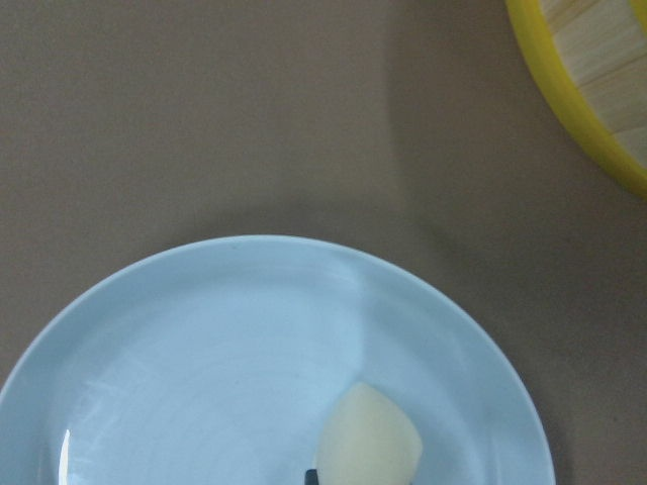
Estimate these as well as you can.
depth of point column 299, row 119 (inches): 6
point column 383, row 90 distance to camera (inches): 6
d(point column 442, row 459, point column 30, row 68) (inches): 8
point column 285, row 261 depth (from camera) (inches): 6
